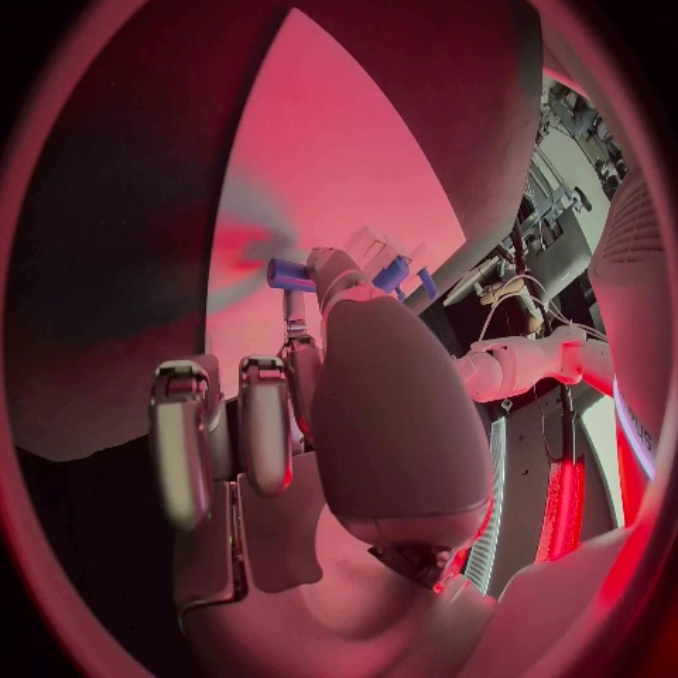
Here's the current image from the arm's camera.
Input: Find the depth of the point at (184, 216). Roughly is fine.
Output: 67 millimeters
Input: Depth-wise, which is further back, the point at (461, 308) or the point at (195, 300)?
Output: The point at (461, 308)
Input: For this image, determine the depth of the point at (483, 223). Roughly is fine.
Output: 274 millimeters
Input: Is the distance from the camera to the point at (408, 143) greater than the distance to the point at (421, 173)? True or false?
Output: False
